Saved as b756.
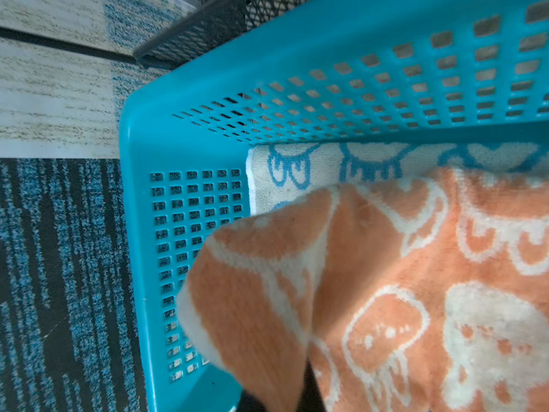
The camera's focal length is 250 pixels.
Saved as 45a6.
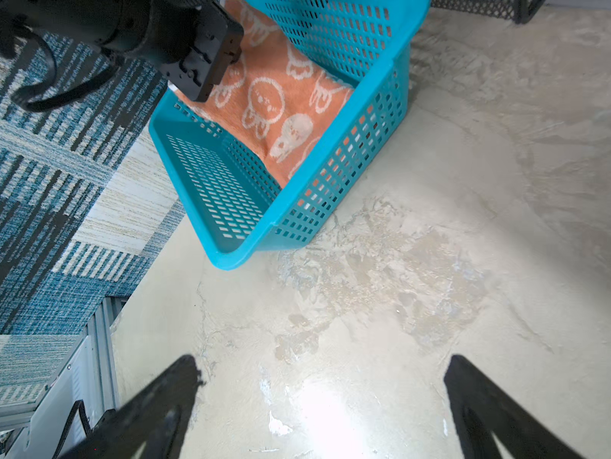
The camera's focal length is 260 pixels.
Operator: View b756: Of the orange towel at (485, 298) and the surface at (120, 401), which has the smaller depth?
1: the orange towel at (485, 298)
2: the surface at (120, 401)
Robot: 1
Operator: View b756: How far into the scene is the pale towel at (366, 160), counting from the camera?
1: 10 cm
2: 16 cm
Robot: 2
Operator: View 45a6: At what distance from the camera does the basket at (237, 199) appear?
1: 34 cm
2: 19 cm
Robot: 1
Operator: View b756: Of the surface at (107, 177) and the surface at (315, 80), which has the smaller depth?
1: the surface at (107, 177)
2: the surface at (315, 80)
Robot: 2
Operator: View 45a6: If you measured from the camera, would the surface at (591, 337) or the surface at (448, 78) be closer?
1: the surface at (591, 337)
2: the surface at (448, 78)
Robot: 1
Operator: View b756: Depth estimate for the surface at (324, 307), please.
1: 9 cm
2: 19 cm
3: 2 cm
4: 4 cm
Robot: 1
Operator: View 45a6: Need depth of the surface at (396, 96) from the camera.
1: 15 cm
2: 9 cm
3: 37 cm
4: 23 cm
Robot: 4
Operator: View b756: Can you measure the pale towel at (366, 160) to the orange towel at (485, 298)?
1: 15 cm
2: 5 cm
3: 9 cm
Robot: 3
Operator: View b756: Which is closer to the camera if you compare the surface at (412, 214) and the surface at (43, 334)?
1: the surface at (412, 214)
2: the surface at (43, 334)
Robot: 1
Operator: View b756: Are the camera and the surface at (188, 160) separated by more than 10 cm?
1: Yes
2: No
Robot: 1
